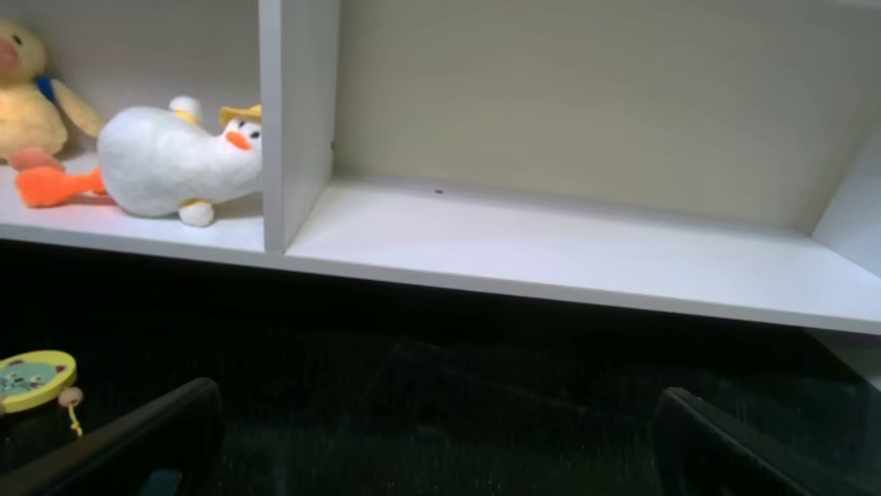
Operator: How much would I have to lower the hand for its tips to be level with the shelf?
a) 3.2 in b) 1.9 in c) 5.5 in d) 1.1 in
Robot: a
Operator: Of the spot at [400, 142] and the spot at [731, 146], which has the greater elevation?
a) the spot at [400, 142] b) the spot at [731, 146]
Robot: b
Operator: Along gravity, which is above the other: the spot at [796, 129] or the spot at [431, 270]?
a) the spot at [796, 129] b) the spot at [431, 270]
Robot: a
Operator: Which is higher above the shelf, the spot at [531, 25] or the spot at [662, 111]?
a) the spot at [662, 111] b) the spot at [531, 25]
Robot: b
